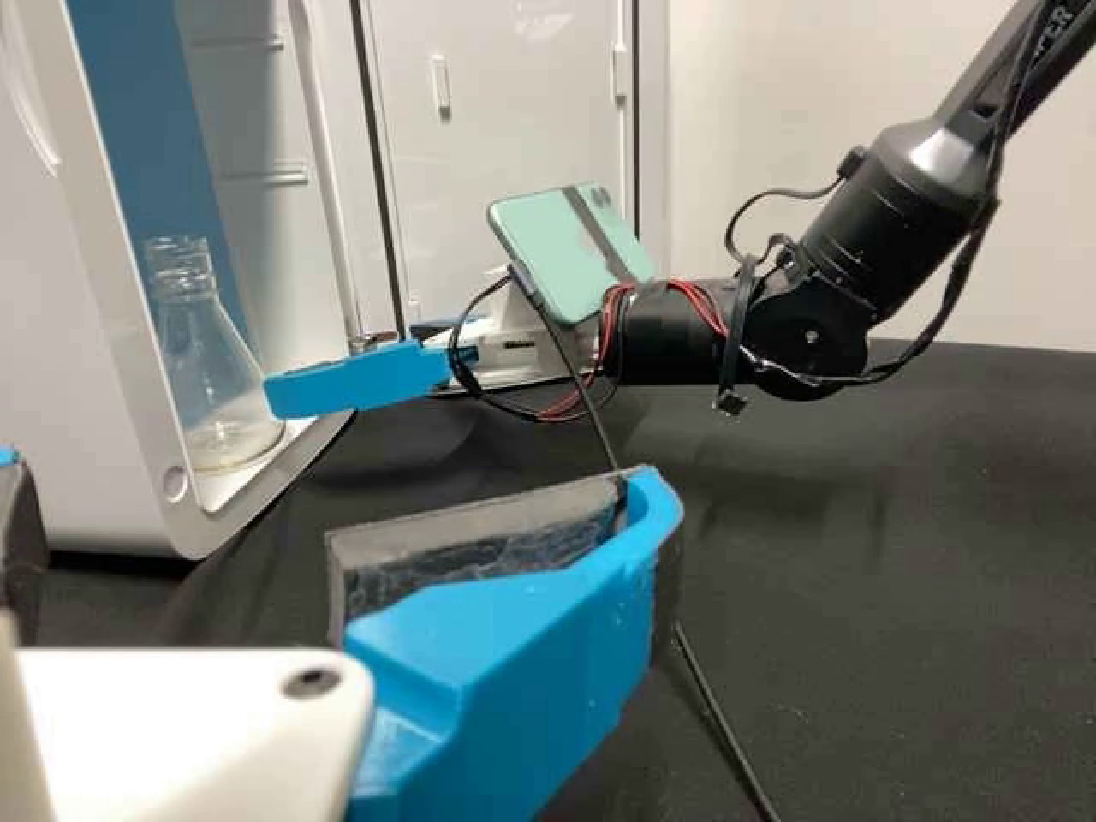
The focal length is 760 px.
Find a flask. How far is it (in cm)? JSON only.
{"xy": [197, 369], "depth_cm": 49.4}
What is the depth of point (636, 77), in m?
0.624
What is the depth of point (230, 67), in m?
0.548
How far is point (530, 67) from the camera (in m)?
0.598
